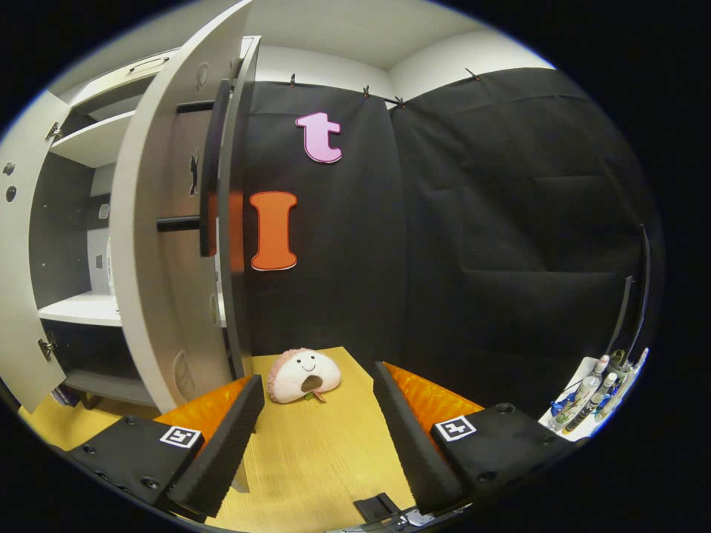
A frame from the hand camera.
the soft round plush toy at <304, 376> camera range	0.542 m
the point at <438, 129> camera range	0.798 m
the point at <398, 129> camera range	0.931 m
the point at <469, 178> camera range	0.750 m
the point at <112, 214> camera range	0.063 m
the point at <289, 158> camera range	0.731 m
